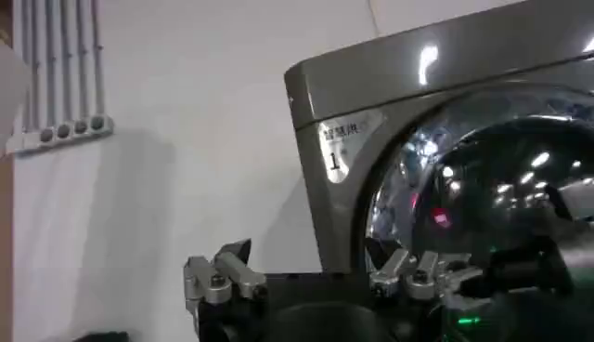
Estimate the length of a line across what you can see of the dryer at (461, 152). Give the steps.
Actual size: about 42.1 cm
Opposite edges: (435, 24), (482, 254)
Size in the image = sqrt((482 - 435)^2 + (254 - 24)^2) = 235 px
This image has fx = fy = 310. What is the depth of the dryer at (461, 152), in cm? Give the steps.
Distance from the camera = focal length * actual size / size in the image = 310 * 42.1 / 235 = 55.5 cm
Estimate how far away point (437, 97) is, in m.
0.543
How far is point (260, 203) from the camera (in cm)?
136.0
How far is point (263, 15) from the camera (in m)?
1.492
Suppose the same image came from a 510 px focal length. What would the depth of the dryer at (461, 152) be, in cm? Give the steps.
Distance from the camera = focal length * actual size / size in the image = 510 * 42.1 / 235 = 91.4 cm
